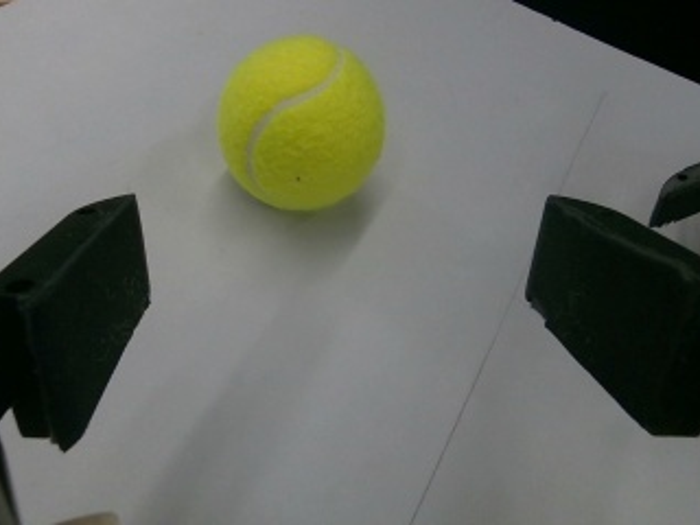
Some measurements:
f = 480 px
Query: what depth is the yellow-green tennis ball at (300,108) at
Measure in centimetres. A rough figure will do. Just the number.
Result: 16
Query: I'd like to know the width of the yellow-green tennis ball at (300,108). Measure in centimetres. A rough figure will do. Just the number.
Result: 6
